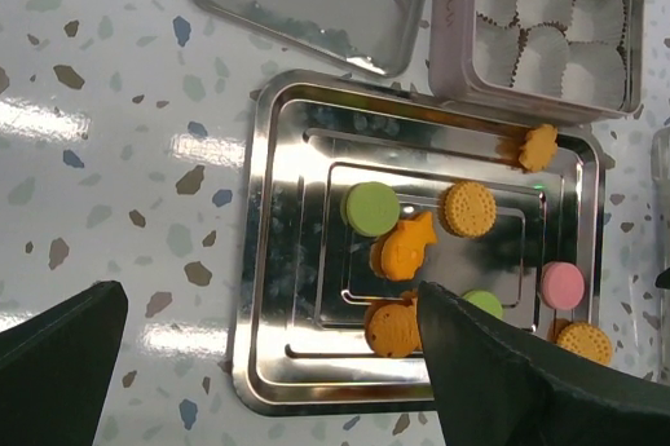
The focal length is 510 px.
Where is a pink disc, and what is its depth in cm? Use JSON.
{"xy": [563, 282], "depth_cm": 46.3}
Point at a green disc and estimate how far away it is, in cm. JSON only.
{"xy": [373, 208], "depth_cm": 39.9}
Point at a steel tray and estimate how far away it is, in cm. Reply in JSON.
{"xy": [330, 133], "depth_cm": 39.7}
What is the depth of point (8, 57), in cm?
32.4
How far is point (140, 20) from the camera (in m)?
0.352
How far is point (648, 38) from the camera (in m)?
0.522
